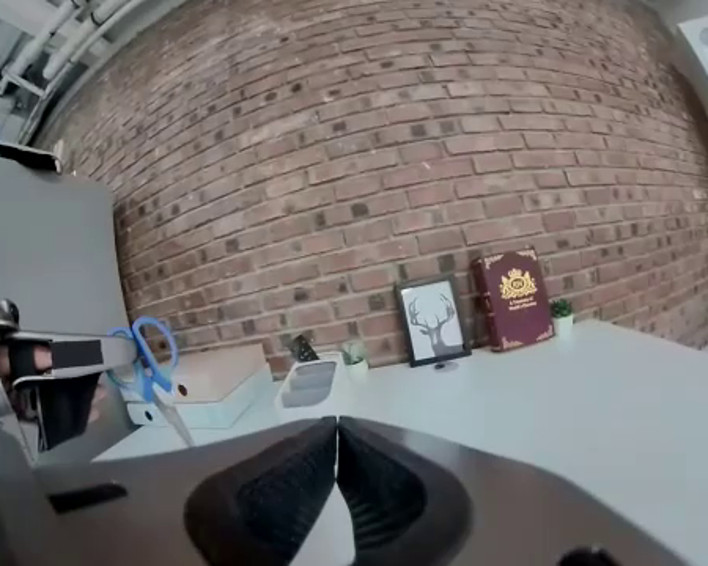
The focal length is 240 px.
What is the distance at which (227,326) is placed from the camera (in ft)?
2.070

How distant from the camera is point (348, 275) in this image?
1.967 ft

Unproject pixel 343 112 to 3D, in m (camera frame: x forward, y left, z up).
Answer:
(0.582, 0.023, 0.468)

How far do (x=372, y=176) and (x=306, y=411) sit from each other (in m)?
0.545

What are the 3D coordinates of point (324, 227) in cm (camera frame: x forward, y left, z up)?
(59.8, 7.3, 14.3)

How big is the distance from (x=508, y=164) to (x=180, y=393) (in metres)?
0.962

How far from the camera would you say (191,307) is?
0.638 metres

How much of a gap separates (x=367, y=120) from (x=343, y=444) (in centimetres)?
70.6

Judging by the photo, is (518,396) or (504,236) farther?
(504,236)

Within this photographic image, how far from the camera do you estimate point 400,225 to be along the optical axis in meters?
0.585

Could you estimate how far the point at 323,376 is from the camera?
410 millimetres

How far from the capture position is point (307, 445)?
2.95 inches

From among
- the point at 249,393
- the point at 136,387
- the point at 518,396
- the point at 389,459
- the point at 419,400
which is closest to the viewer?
the point at 389,459

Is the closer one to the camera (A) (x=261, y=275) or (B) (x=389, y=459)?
(B) (x=389, y=459)

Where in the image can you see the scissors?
(153, 360)

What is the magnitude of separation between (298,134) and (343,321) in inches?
20.73

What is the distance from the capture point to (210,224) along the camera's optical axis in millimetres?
622

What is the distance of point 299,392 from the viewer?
37.3 centimetres

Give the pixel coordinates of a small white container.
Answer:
[309, 382]
